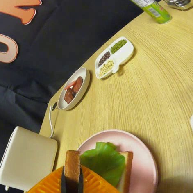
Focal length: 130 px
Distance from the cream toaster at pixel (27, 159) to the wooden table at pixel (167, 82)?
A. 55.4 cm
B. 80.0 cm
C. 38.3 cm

C.

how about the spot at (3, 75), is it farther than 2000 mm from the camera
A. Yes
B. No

B.

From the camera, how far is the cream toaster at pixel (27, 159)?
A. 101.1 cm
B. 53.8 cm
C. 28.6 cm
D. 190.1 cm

C.

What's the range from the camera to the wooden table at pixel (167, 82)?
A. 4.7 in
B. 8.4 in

B.

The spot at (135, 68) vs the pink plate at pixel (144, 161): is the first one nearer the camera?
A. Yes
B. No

B.

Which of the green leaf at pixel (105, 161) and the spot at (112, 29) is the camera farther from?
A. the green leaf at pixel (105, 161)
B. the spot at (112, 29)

B.

